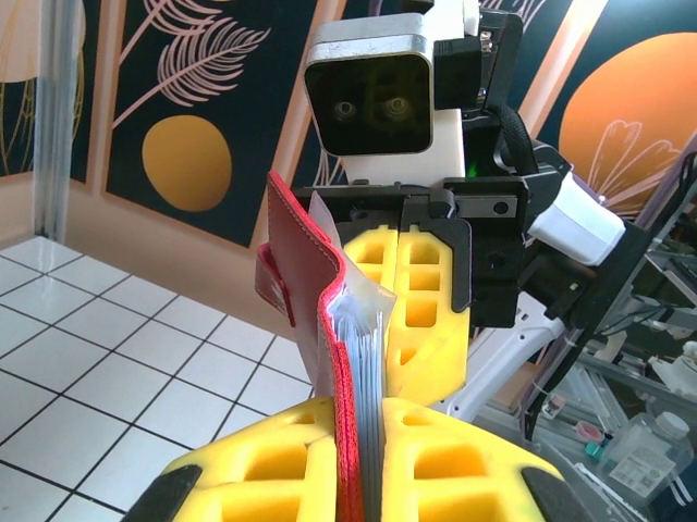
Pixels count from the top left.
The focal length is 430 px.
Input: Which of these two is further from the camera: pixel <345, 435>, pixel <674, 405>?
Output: Pixel <674, 405>
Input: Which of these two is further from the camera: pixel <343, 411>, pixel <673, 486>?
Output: Pixel <673, 486>
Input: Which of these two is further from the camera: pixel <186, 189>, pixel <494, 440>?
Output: Pixel <186, 189>
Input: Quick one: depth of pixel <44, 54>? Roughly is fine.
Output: 29 in
